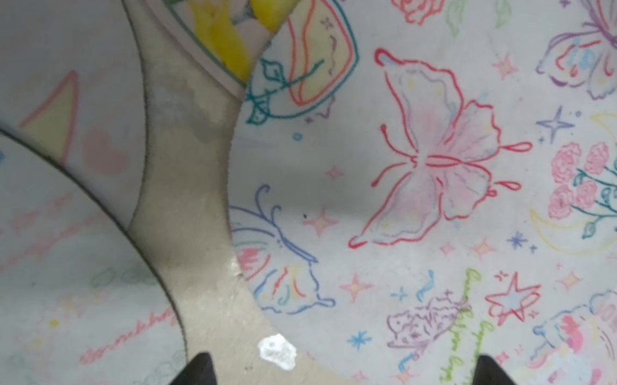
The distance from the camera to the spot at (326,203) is 13 centimetres.
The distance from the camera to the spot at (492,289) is 15 centimetres.
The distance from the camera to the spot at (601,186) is 14 centimetres.
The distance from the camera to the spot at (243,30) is 11 centimetres.
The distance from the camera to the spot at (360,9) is 11 centimetres.
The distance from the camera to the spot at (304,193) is 12 centimetres.
